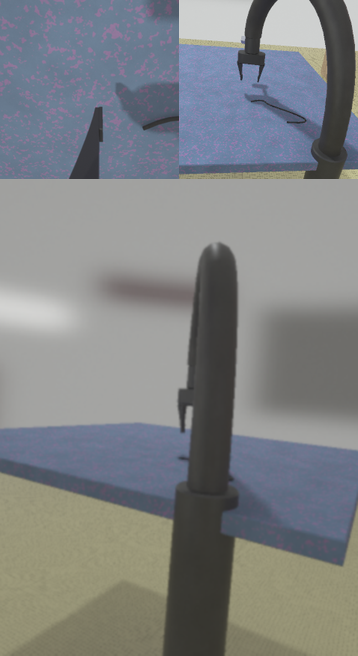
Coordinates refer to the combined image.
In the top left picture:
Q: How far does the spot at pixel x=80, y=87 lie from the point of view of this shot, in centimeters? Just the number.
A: 20.8
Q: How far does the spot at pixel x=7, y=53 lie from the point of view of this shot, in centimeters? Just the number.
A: 19.0
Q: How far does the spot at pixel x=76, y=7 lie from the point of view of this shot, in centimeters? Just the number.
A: 16.3
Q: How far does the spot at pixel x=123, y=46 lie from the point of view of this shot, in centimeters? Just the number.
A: 17.9
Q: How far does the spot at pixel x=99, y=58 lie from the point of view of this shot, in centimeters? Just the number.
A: 18.8
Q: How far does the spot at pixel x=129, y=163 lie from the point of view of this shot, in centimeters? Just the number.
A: 27.7
